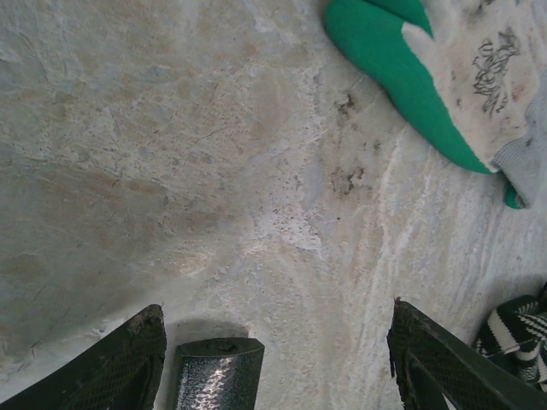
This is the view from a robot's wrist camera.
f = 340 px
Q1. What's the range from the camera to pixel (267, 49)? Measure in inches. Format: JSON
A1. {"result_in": 4.8}

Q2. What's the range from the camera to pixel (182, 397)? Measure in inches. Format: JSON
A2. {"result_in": 4.2}

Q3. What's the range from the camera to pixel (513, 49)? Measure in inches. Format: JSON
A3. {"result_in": 6.8}

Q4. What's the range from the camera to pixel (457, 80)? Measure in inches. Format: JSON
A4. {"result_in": 6.2}

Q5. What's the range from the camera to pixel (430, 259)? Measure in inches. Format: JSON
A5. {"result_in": 7.4}

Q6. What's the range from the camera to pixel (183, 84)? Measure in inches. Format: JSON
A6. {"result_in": 4.2}

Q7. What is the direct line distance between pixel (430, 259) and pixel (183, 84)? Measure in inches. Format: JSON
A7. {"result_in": 6.3}

